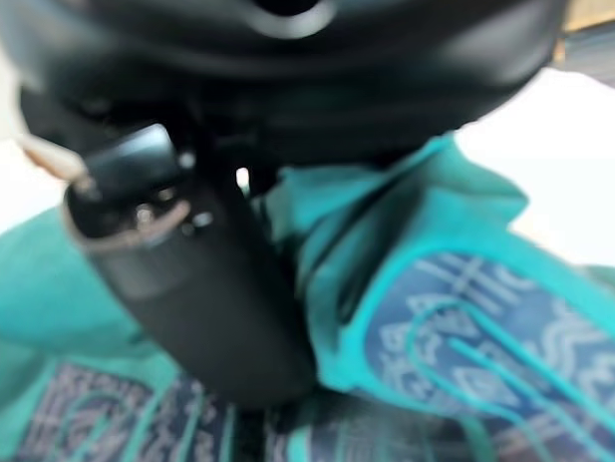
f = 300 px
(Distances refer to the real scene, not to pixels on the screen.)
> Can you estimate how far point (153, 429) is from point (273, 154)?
~9.2 cm.
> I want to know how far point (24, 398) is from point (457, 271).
~15.2 cm.
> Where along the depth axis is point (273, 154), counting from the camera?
~7.3 cm.
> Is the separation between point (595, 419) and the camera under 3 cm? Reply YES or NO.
NO.
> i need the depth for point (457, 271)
~8.1 cm.
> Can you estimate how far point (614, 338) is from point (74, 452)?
~15.5 cm.
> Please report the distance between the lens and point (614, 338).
~6.9 cm.
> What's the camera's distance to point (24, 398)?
~10.5 cm.
